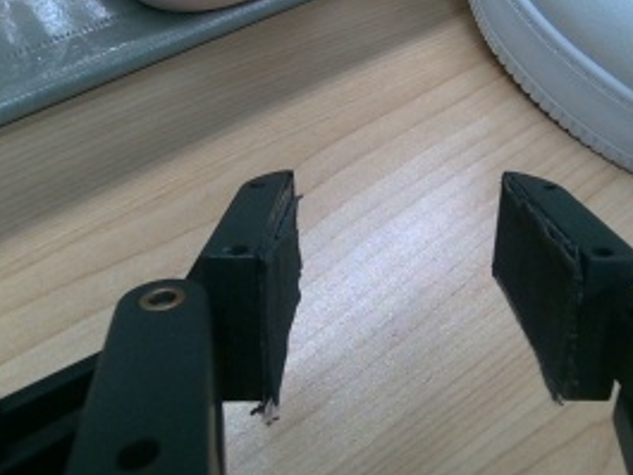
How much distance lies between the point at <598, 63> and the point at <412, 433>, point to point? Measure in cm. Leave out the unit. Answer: 14.4
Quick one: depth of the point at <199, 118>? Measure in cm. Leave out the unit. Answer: 19.7
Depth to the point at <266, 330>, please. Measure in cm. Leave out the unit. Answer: 8.3
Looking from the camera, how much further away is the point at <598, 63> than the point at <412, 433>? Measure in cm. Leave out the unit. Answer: 3.0
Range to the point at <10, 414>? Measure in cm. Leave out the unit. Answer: 6.9
